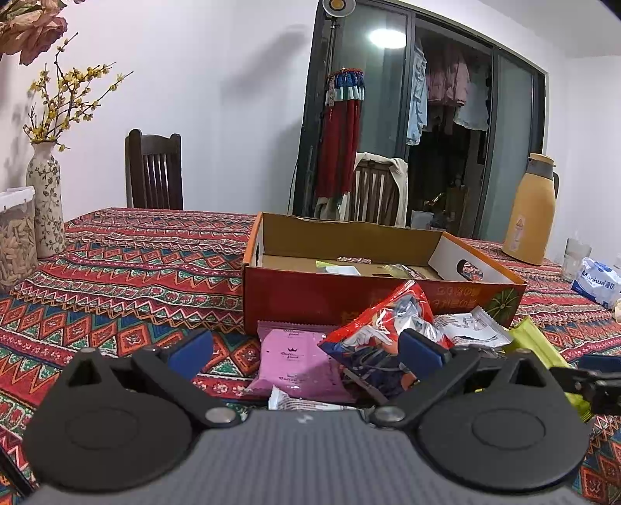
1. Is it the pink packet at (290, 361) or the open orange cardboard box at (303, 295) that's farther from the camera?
open orange cardboard box
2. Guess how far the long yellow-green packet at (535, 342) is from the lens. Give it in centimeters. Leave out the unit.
20.6
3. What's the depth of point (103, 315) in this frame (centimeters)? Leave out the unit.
24.2
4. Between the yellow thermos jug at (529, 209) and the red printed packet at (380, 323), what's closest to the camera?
red printed packet
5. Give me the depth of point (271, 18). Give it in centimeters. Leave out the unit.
150.1
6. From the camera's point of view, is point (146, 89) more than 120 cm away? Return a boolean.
False
